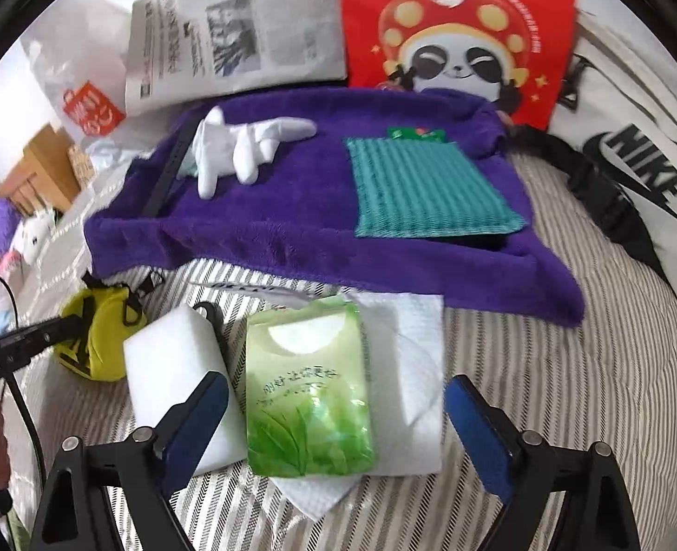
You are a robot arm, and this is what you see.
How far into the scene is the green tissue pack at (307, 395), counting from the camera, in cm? about 10.4 cm
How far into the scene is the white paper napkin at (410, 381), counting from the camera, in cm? about 13.2 cm
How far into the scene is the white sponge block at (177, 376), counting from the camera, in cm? about 10.9 cm
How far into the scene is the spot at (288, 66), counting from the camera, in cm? about 25.1 cm
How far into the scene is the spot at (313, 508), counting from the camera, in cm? about 10.0 cm
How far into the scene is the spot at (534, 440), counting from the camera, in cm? about 5.7 cm
